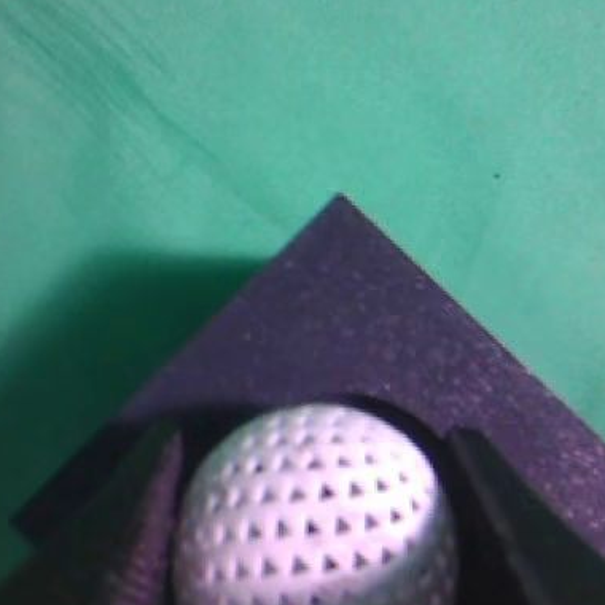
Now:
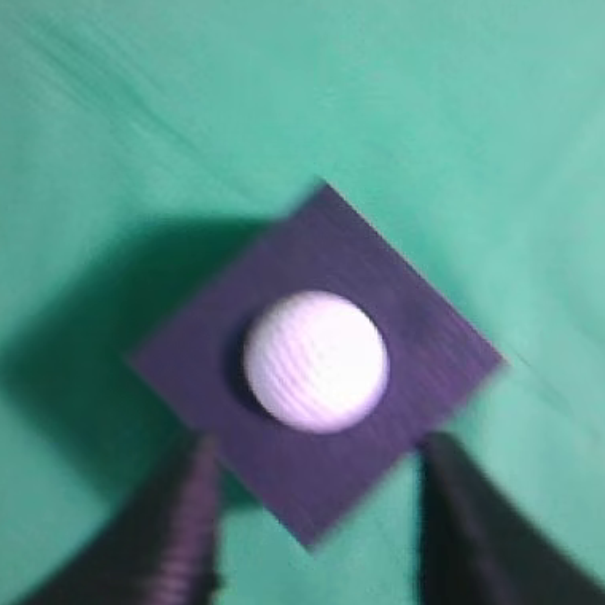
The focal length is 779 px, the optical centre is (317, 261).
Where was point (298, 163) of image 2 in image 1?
[360, 183]
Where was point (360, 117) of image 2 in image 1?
[453, 120]
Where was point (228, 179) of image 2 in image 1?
[257, 203]
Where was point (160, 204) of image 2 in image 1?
[157, 236]
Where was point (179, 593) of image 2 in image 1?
on the gripper
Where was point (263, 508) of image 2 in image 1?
on the gripper
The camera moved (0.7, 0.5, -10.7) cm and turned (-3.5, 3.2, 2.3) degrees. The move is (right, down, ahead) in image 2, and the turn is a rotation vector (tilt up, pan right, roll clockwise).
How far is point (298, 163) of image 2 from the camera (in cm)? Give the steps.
In image 1: (360, 183)
Lens distortion: small
Corrected for the turn = (360, 183) rotated by (3.5, -3.2, -2.3) degrees = (312, 134)
Disparity in y = 134 − 163 = -29 px
Pixels from centre = 134 − 261 = -127 px
Depth = (focal length × move down − pixels from centre × move ahead) ÷ disparity = (779 × 0.5 − (-127) × (-10.7)) ÷ (-29) = (389.5 − 1358.9) ÷ (-29) = -969.4 ÷ (-29) = 33.4 cm
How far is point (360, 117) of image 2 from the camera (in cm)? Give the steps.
In image 1: (453, 120)
Lens distortion: small
Corrected for the turn = (453, 120) rotated by (3.5, -3.2, -2.3) degrees = (403, 67)
Disparity in y = 67 − 117 = -50 px
Pixels from centre = 67 − 261 = -194 px
Depth = (focal length × move down − pixels from centre × move ahead) ÷ disparity = (779 × 0.5 − (-194) × (-10.7)) ÷ (-50) = (389.5 − 2075.8) ÷ (-50) = -1686.3 ÷ (-50) = 33.7 cm
